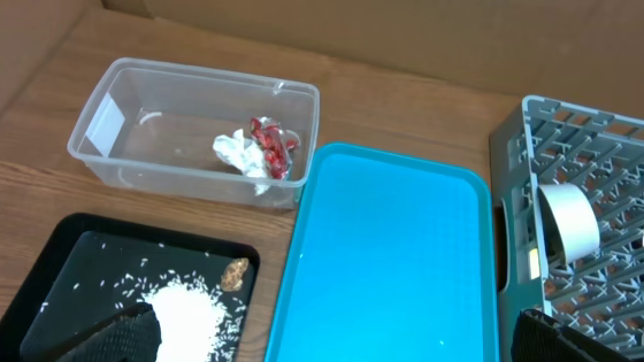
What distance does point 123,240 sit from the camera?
20.78 inches

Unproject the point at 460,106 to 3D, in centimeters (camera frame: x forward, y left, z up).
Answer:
(73.0, -27.4, 14.7)

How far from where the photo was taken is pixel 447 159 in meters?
0.659

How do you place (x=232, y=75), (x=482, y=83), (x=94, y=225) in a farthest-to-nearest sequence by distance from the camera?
(x=482, y=83) → (x=232, y=75) → (x=94, y=225)

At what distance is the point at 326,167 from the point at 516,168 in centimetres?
30.1

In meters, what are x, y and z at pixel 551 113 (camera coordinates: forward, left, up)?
(0.623, -0.393, 0.116)

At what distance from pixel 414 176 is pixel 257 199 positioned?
265 millimetres

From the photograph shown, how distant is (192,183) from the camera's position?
52.2 centimetres

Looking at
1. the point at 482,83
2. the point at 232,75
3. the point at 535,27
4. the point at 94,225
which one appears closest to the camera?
the point at 94,225

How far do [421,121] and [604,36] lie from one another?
1.090 feet

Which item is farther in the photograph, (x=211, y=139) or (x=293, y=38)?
(x=293, y=38)

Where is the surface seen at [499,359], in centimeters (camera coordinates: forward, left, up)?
(48.1, -23.7, -23.8)

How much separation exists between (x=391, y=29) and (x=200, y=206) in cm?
46.1

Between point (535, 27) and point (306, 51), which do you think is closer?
point (535, 27)

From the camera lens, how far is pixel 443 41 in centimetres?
68.9

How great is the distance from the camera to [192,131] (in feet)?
2.081

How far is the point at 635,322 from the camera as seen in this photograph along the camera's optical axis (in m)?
0.525

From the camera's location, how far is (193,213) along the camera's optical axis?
563 millimetres

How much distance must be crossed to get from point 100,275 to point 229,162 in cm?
22.9

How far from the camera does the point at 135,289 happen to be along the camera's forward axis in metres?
0.496

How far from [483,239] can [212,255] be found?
0.410 m

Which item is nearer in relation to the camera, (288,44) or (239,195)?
(239,195)

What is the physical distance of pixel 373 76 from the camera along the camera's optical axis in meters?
0.747
